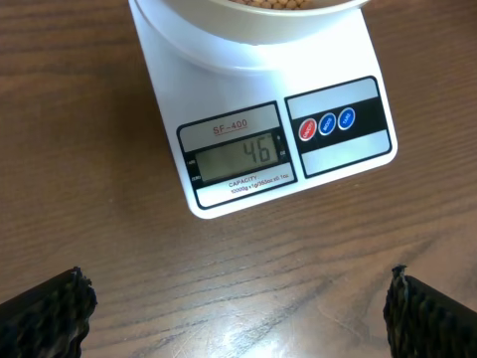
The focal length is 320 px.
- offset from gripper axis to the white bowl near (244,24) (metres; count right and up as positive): [0.002, 0.071]
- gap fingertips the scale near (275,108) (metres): 0.142
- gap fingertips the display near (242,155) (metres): 0.123
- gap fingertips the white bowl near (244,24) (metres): 0.111
